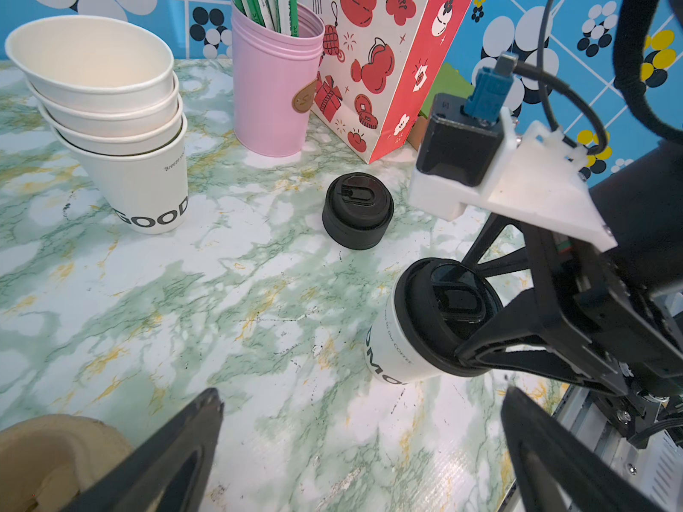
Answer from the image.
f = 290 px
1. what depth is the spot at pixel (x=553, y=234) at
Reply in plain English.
About 0.137 m from the camera.
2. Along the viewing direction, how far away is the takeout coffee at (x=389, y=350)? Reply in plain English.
Its depth is about 0.240 m.
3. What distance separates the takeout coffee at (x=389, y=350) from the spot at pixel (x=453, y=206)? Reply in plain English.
They're about 0.142 m apart.
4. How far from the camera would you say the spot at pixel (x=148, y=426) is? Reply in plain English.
It's 0.241 m away.
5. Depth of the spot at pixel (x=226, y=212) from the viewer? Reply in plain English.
That's 0.354 m.
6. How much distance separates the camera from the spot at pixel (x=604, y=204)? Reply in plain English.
Estimated at 0.125 m.
